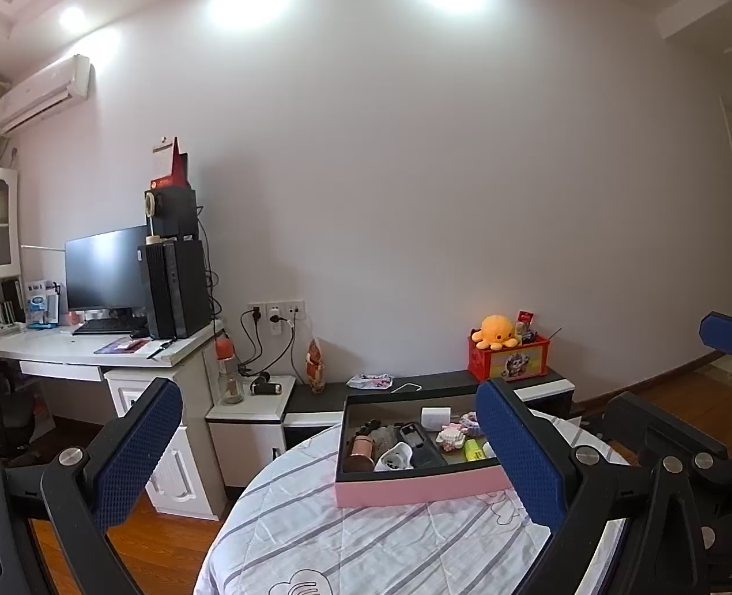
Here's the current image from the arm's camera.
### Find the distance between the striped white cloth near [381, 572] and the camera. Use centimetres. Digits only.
29.0

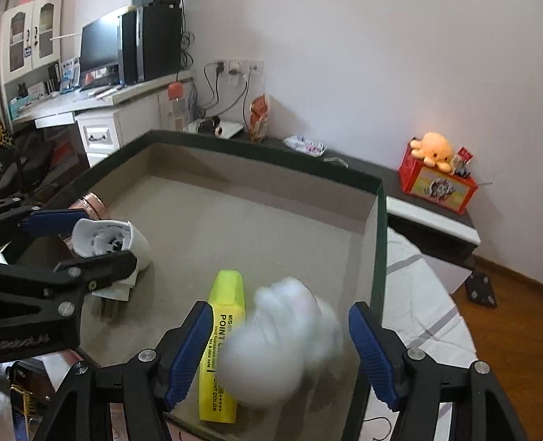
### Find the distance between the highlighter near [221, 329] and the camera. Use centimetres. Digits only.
13.7

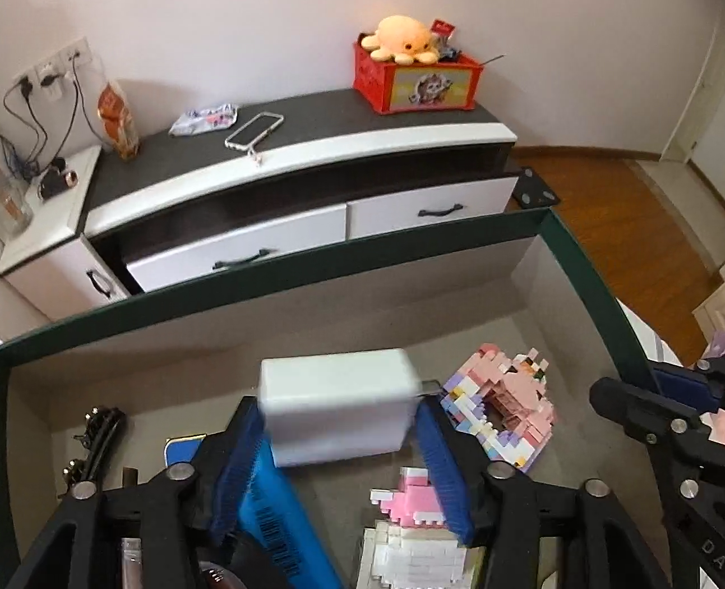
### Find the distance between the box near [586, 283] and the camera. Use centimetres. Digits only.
13.1

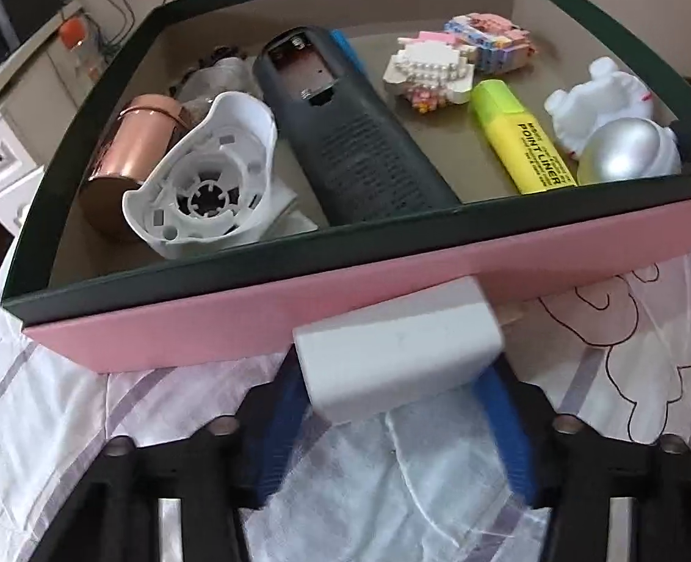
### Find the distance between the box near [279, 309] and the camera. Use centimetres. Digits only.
9.5

